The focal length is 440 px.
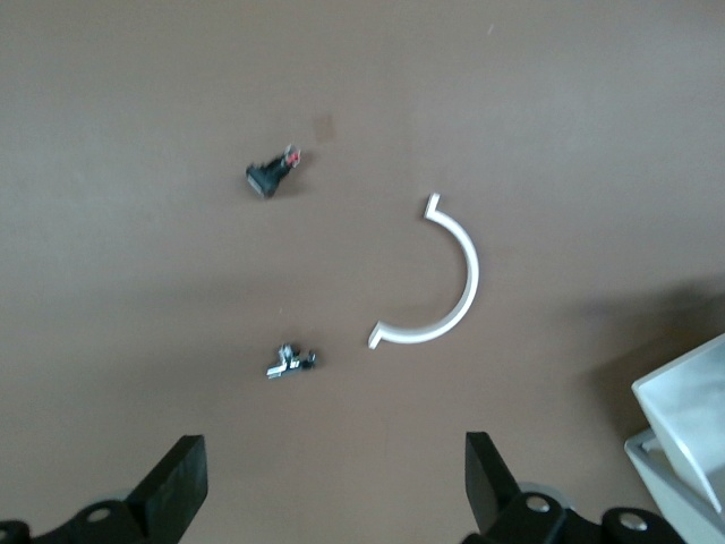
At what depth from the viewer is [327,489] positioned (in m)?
0.585

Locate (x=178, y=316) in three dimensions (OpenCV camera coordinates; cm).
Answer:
(-23.5, 5.0, 54.7)

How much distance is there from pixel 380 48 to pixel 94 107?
1.108 ft

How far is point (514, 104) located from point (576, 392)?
0.366 metres

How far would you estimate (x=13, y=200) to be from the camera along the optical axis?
0.524 meters

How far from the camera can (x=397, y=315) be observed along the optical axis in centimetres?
54.6

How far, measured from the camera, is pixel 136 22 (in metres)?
0.491

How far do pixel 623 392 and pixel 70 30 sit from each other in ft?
2.609

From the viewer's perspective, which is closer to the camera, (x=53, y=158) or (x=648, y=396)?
(x=648, y=396)

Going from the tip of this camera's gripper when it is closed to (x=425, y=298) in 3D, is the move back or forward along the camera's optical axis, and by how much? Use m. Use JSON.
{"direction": "forward", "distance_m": 0.378}

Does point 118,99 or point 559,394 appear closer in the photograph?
point 118,99

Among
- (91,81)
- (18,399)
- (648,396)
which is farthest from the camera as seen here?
(18,399)

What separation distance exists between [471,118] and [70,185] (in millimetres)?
482

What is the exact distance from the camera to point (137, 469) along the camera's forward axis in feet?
1.905

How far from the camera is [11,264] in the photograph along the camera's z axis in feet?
1.760

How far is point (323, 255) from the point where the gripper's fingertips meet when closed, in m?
0.382

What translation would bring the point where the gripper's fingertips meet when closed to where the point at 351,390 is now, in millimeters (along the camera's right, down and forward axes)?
(-8, 83, 398)

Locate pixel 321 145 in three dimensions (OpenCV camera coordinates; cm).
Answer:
(-5.3, -15.4, 51.3)

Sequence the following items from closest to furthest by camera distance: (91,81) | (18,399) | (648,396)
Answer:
(648,396), (91,81), (18,399)

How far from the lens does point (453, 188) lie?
521mm

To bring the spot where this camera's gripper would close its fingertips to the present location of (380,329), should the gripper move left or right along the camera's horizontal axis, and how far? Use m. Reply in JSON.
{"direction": "right", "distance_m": 0.027}

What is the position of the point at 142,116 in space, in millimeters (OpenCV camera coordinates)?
(-261, -187, 508)

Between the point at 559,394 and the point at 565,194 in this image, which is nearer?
the point at 565,194

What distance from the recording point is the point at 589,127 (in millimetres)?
509

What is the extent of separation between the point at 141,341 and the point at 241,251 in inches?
6.95

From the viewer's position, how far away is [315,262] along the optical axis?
1.756 ft

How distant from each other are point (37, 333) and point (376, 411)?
0.442 m
